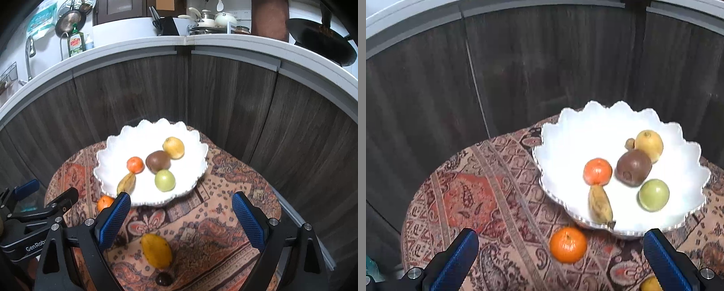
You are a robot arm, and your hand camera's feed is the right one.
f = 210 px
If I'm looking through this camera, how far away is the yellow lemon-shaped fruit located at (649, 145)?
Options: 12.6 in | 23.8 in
12.6 in

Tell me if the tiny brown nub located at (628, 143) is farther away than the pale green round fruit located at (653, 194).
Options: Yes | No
Yes

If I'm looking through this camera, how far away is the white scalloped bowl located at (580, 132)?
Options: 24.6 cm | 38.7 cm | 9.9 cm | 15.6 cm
38.7 cm

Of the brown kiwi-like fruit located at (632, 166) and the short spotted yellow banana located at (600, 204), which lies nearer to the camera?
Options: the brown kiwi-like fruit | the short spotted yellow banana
the short spotted yellow banana

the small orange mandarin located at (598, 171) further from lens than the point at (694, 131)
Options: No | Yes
No

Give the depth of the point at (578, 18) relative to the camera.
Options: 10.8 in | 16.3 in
16.3 in

